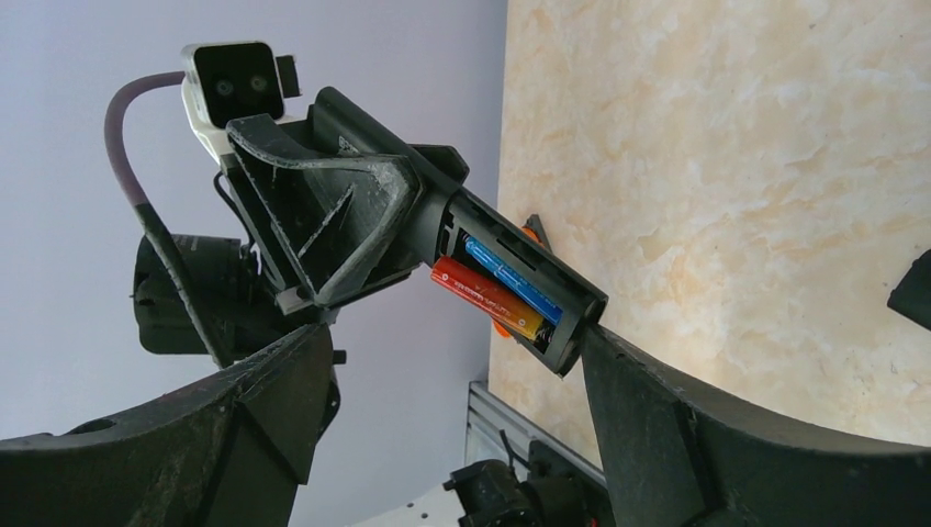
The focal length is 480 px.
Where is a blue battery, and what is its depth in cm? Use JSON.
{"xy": [515, 282], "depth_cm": 15.0}
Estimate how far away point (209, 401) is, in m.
0.08
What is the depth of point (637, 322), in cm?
46.2
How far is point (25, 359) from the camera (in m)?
0.57
